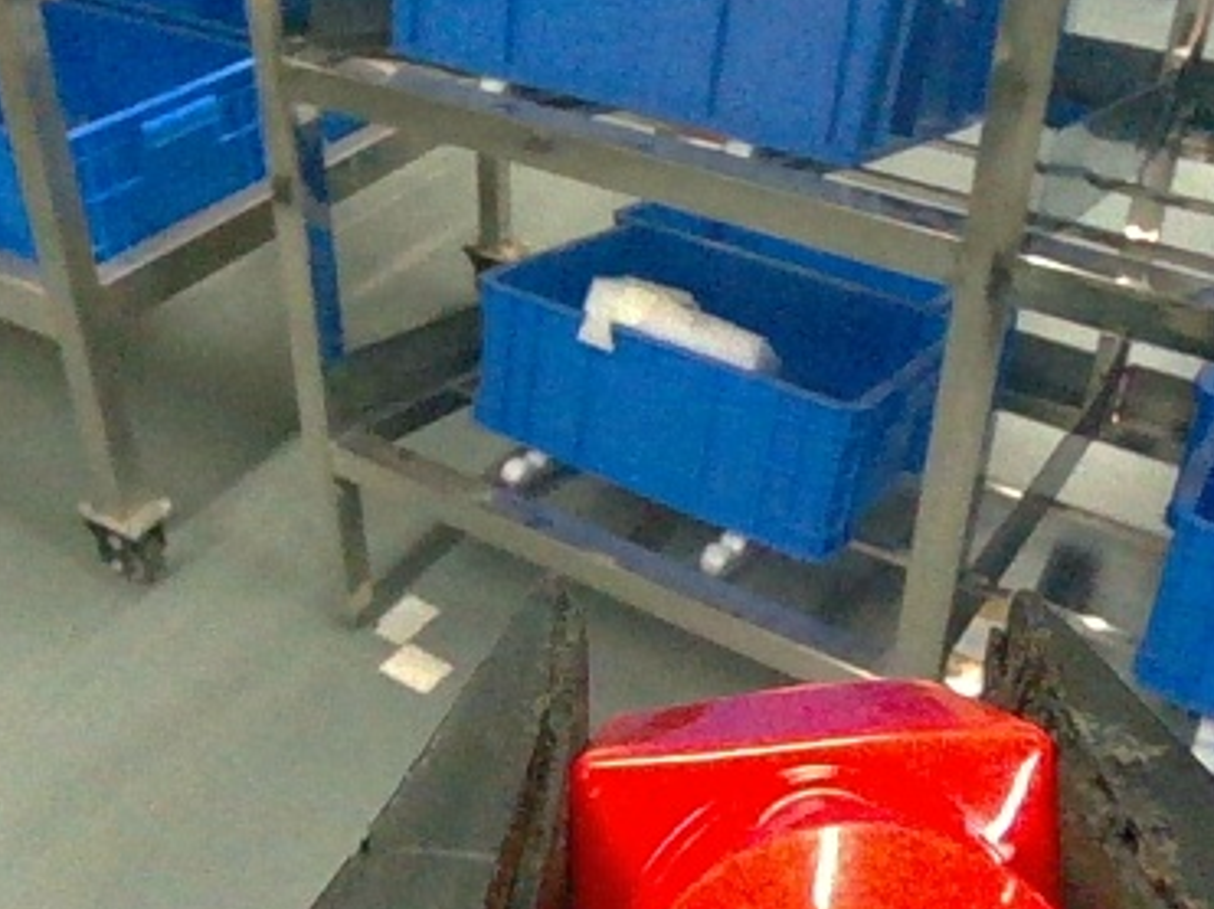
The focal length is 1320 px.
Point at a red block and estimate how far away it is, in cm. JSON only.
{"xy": [832, 894], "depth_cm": 6.9}
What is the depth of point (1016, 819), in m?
0.08
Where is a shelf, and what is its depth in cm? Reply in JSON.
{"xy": [1009, 174], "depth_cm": 83.6}
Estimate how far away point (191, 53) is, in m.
1.65
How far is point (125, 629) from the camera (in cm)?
148.4
